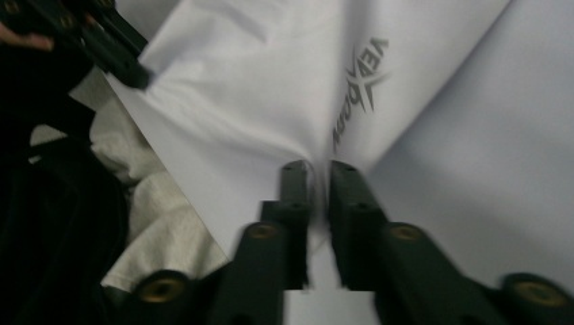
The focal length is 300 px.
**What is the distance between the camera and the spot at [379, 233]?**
6.9 centimetres

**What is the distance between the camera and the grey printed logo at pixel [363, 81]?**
11.9 centimetres

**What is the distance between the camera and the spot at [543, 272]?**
11.0 centimetres

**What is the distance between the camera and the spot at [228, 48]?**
16.7 centimetres

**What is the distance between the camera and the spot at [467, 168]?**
12.7 centimetres

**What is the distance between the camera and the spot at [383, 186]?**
13.9 centimetres

